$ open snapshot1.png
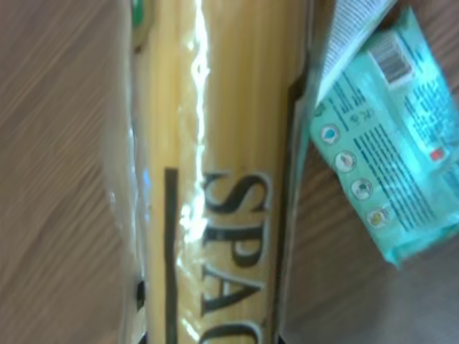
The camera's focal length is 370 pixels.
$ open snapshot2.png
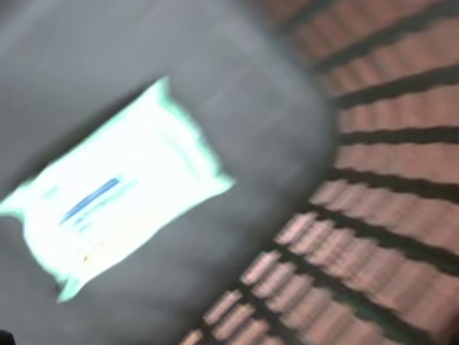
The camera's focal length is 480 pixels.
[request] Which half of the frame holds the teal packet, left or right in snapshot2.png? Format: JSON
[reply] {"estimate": "left"}
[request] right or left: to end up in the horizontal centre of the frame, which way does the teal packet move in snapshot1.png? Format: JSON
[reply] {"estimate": "left"}
